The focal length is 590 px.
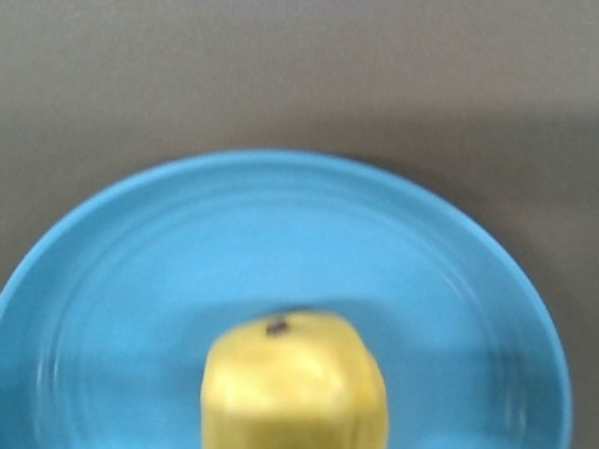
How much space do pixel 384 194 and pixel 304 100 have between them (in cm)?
4.0

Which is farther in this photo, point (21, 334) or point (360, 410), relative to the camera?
point (21, 334)

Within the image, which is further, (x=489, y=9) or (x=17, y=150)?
(x=17, y=150)

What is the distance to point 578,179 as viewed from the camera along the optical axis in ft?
0.62

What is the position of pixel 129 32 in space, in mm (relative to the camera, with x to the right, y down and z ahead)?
(-51, -58, 189)

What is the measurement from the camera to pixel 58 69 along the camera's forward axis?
0.19m

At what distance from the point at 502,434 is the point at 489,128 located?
11.0 centimetres

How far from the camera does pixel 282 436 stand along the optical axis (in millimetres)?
168

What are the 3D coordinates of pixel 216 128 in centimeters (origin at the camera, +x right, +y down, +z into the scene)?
(-2.6, -3.1, 19.5)

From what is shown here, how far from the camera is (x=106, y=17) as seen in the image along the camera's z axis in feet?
0.62

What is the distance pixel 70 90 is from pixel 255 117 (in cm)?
5.8

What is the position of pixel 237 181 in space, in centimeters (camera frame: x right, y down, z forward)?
(-1.9, -1.3, 18.6)

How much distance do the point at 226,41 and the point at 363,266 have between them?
83mm

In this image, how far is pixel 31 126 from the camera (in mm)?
199

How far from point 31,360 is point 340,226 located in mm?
114

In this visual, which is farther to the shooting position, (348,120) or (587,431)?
(587,431)

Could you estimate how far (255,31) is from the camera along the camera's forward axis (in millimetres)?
186

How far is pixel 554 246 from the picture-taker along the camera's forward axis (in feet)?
0.64

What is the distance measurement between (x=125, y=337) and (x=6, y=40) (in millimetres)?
101

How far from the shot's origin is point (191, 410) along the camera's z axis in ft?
0.71

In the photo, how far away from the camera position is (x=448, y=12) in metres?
0.18
